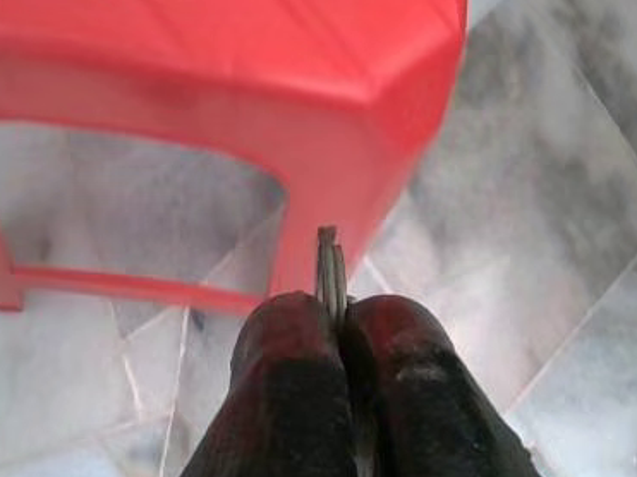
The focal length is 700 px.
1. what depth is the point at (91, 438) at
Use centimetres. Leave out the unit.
62.6
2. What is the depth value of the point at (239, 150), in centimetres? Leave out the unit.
28.2
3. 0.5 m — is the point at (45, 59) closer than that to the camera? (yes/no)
Yes
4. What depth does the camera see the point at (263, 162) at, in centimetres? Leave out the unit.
29.2
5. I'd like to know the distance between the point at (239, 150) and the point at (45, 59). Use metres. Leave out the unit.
0.079
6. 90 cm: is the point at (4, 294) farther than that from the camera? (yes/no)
No
